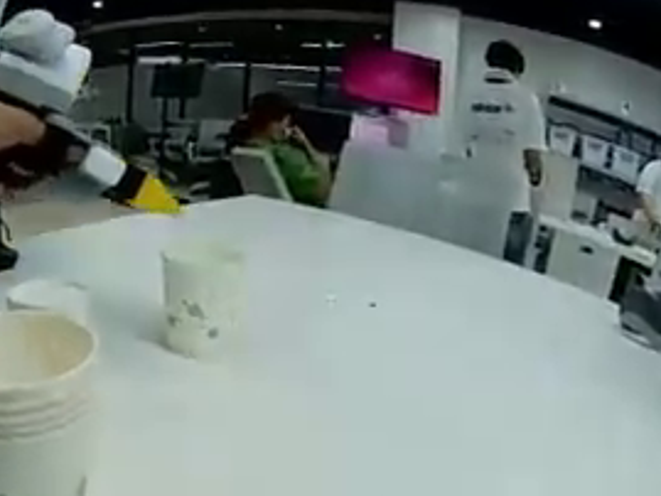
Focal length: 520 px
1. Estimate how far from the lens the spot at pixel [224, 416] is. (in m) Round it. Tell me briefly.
Around 0.34m.
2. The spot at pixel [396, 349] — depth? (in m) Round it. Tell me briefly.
Roughly 0.52m from the viewpoint.
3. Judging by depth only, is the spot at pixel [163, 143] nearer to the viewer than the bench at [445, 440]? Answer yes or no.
No.
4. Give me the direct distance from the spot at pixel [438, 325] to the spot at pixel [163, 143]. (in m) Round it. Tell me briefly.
4.94m
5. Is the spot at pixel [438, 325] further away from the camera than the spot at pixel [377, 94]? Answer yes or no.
No.
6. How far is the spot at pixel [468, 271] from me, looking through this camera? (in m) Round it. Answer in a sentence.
Its depth is about 0.96m.
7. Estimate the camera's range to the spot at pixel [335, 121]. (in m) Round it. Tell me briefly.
Roughly 4.87m from the viewpoint.
